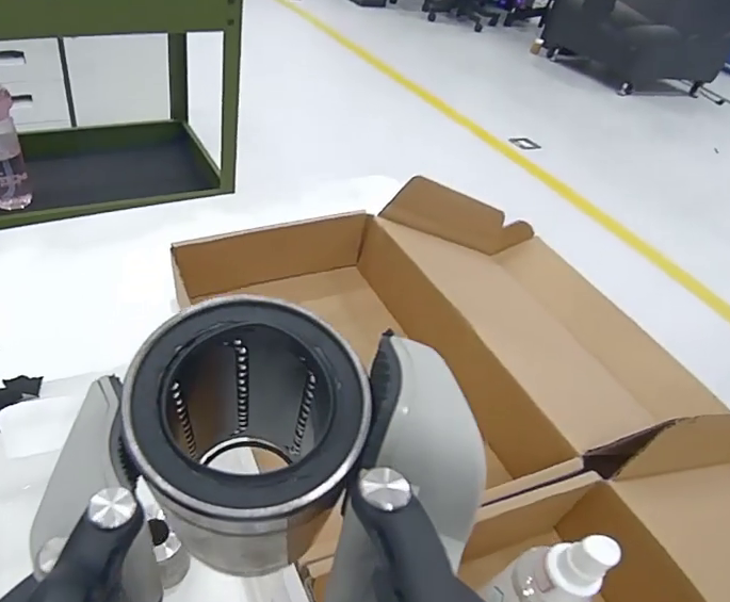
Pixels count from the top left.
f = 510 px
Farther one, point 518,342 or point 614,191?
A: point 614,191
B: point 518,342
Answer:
A
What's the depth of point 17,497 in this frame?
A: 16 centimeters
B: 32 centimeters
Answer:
B
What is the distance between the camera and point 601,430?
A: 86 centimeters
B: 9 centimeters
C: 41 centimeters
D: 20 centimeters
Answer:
C
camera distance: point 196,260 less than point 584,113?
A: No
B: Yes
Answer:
B
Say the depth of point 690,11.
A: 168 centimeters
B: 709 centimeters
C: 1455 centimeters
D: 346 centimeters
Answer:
D
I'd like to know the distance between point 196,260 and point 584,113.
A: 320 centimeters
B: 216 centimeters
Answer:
A
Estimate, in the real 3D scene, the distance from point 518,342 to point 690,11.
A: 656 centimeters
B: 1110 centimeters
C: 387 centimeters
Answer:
C
